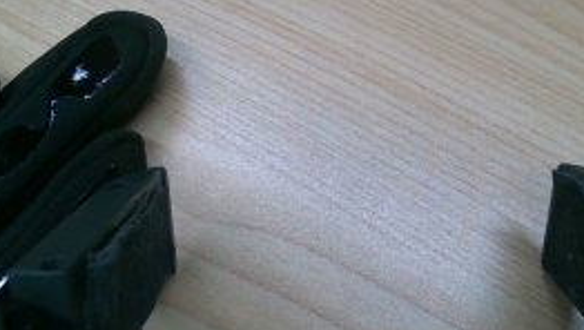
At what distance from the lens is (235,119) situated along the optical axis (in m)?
0.123

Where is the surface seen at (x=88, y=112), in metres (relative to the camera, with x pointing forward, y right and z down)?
(0.110, -0.045, -0.012)

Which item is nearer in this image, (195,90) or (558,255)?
(558,255)

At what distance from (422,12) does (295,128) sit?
54mm

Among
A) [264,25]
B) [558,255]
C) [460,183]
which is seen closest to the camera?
[558,255]

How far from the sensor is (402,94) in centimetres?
12.5

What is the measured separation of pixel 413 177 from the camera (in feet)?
0.371

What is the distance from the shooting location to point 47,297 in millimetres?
61

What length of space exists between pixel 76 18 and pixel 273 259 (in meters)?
0.093

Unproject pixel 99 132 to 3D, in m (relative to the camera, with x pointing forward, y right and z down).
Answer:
(0.112, -0.043, -0.007)

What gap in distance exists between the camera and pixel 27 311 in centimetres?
6.2

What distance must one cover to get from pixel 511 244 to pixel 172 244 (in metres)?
0.073

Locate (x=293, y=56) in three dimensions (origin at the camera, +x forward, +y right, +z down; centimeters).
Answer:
(13.2, 0.1, -2.9)

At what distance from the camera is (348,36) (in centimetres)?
13.5

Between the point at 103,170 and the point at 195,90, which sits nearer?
the point at 103,170

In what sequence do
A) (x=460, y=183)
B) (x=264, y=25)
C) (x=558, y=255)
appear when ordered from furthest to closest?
(x=264, y=25), (x=460, y=183), (x=558, y=255)

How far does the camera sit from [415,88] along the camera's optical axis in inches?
4.94

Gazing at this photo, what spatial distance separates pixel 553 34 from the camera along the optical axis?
13.3cm

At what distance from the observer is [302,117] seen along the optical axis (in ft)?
0.401

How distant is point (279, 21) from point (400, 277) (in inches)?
3.10
